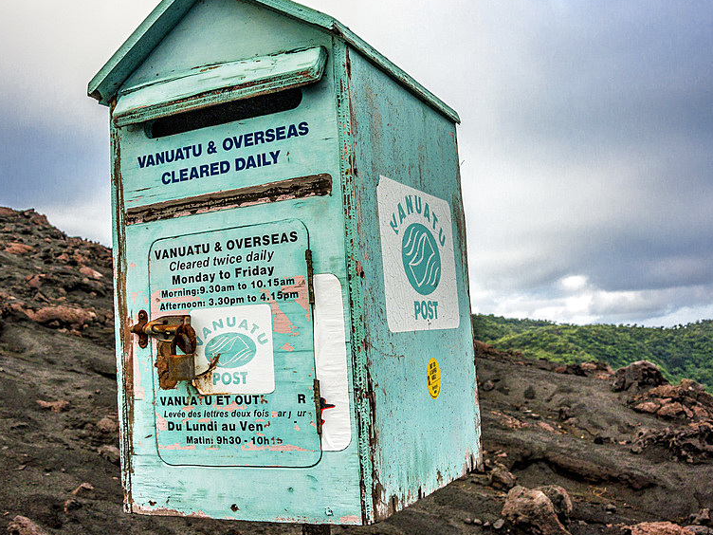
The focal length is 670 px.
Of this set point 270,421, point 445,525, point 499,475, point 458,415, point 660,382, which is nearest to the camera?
point 270,421

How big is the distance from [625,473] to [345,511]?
616 centimetres

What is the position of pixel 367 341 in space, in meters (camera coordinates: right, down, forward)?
(0.04, 0.24, 2.15)

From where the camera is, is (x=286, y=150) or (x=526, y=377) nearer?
(x=286, y=150)

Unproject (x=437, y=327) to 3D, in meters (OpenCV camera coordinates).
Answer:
(0.34, 0.25, 2.81)

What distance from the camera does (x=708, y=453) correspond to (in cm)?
755

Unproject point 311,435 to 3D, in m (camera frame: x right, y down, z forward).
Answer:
(-0.15, 0.55, 2.18)

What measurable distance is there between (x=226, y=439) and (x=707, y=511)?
5.80 meters

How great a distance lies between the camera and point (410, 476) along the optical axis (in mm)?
2392

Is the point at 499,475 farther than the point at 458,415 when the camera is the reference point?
Yes

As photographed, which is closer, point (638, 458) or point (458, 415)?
point (458, 415)

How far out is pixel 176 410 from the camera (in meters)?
2.43

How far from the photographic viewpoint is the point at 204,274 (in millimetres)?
2396

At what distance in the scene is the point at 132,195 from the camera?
257cm

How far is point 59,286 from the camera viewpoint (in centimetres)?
1086

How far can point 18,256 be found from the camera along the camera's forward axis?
11967 millimetres

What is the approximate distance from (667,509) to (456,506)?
7.48 ft

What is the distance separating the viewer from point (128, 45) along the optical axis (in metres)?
2.58

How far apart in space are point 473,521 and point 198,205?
4.52 metres

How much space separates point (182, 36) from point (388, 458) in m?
1.76

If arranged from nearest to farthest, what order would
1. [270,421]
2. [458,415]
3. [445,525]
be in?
[270,421] → [458,415] → [445,525]

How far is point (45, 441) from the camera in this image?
5.52 meters

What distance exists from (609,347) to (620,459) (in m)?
13.8
